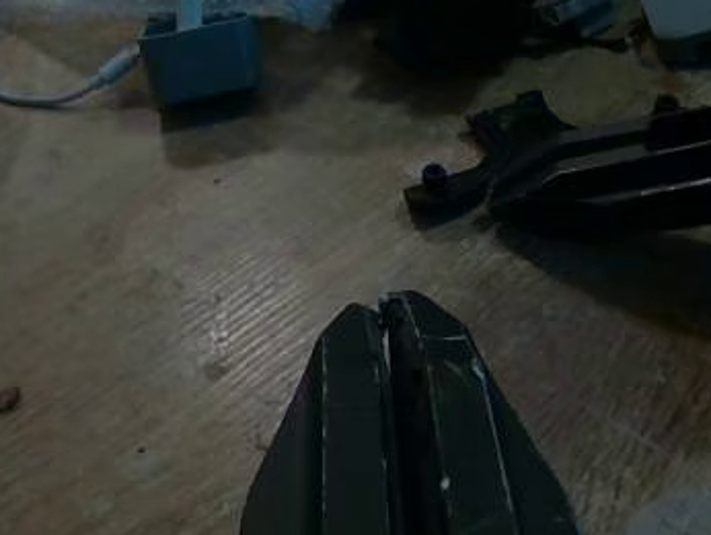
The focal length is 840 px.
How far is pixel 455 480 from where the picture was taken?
0.072 m

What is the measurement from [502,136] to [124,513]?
0.166 metres

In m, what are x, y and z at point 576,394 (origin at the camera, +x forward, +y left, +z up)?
(0.201, -0.051, -0.029)

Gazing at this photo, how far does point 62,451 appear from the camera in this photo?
203mm

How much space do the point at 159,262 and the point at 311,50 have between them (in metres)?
0.138

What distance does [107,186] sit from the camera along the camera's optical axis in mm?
294

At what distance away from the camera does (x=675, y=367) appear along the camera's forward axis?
0.204m

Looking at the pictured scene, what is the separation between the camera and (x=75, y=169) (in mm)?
306

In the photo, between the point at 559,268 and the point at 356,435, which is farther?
the point at 559,268

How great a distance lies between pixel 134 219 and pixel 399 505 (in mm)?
217

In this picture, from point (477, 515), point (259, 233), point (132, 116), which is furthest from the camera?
point (132, 116)

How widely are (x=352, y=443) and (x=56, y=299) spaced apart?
191 millimetres

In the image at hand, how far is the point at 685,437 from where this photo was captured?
0.189 meters

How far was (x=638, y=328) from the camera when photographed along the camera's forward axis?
21.3 cm

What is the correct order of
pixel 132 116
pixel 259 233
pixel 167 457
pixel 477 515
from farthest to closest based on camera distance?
pixel 132 116
pixel 259 233
pixel 167 457
pixel 477 515

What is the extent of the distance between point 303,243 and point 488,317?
0.063m

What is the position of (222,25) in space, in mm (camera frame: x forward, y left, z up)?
(310, 50, 90)

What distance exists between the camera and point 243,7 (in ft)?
1.038

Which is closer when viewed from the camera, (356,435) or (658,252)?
(356,435)

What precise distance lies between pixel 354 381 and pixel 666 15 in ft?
0.919

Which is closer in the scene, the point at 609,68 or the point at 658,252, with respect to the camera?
the point at 658,252

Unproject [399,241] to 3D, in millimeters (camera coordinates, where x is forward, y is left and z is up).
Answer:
(250, -13, 8)

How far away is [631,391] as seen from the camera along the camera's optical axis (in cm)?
19.9
